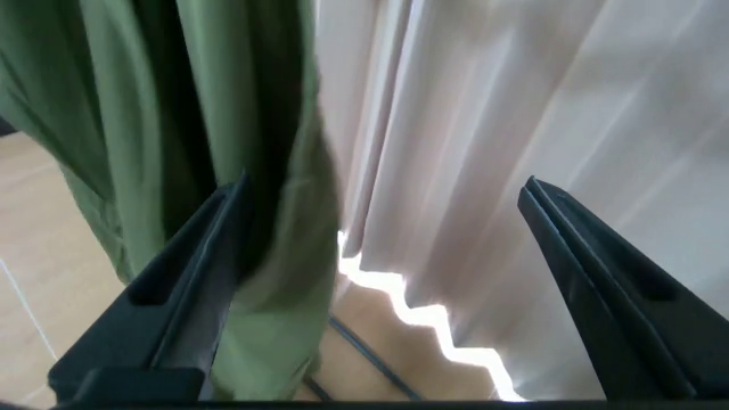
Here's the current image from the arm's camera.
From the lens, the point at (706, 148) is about 461mm away.
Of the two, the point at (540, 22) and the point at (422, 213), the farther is the point at (422, 213).
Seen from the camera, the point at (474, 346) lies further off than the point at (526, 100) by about 447mm.
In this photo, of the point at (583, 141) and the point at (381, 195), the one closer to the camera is the point at (583, 141).
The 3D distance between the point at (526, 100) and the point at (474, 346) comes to 711mm.
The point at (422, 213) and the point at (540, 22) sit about 468mm from each other.
